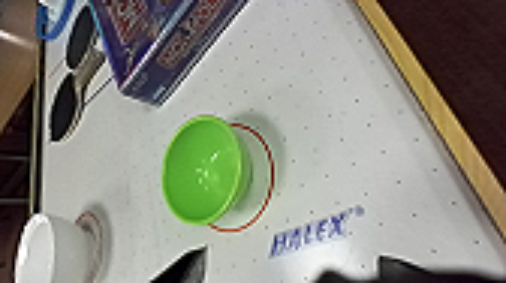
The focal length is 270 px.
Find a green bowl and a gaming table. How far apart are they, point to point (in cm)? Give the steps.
Green bowl: pixel (206, 179), depth ~ 32.1 cm
Gaming table: pixel (362, 136), depth ~ 23.4 cm
Gap across the image ~ 15.7 cm
Depth gap = 32.1 - 23.4 = 8.7 cm
Distance = sqrt(gap across the image**2 + depth gap**2) = sqrt(15.7**2 + 8.7**2) = 17.9 cm
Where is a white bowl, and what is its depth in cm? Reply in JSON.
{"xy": [52, 248], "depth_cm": 39.1}
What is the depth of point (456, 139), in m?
0.183
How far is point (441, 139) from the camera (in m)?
0.200
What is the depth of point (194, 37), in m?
0.352
